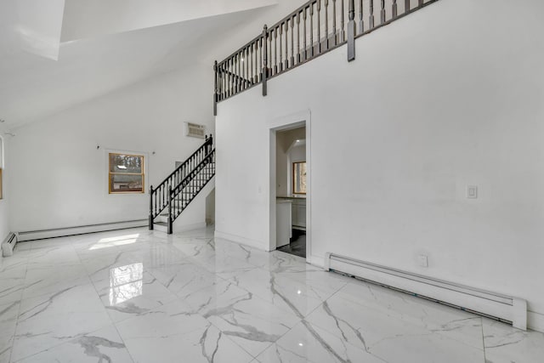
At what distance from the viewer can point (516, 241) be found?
1.96 meters

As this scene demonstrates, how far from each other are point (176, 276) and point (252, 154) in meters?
2.41

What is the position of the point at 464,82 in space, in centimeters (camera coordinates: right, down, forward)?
(186, -96, 219)

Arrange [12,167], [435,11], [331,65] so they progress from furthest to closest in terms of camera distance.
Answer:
[12,167], [331,65], [435,11]

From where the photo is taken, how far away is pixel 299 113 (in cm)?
356

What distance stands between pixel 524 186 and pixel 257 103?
3.68m

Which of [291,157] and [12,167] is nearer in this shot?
[12,167]

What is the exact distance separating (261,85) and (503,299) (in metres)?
4.23

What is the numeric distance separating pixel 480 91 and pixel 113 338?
3.79 metres

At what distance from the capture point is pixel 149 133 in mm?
6516

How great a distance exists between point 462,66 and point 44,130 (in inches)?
290

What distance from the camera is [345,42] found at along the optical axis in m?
3.06

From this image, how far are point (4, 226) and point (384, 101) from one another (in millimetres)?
6636

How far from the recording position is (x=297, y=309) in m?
2.18

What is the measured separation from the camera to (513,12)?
77.8 inches

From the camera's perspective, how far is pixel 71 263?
3492 millimetres

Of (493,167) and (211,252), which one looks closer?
(493,167)

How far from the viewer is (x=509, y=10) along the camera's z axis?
6.54 feet

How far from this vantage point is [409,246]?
8.22 ft

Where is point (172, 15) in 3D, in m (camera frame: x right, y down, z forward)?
(-1.26, -2.08, 2.84)

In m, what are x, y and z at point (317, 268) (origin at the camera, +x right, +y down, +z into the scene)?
(0.66, 1.25, 3.26)

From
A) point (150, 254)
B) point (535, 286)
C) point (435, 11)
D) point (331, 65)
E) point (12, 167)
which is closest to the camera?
point (535, 286)
